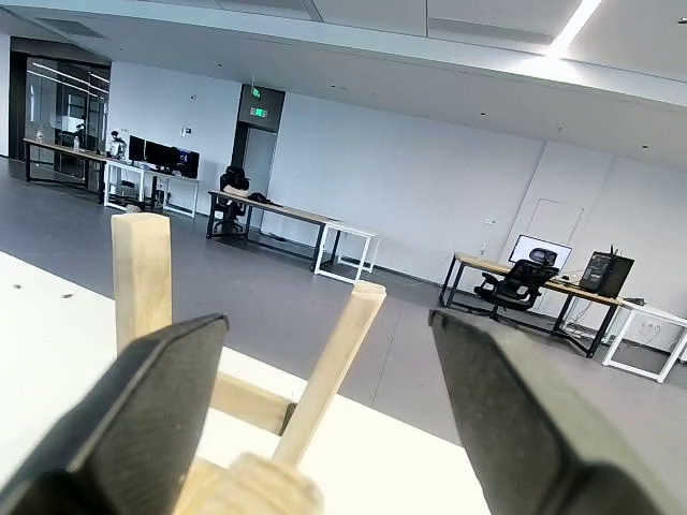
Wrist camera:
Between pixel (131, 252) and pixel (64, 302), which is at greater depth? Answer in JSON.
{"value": "pixel (64, 302)"}
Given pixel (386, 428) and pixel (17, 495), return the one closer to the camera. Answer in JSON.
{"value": "pixel (17, 495)"}
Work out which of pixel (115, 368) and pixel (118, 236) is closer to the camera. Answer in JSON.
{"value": "pixel (115, 368)"}
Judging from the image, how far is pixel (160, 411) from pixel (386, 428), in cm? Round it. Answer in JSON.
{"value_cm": 38}
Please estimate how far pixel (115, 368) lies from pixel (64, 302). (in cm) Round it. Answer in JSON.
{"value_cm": 57}
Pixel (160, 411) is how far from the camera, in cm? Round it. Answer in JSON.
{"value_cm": 7}
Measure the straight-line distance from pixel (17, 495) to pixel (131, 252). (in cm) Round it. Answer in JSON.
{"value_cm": 17}
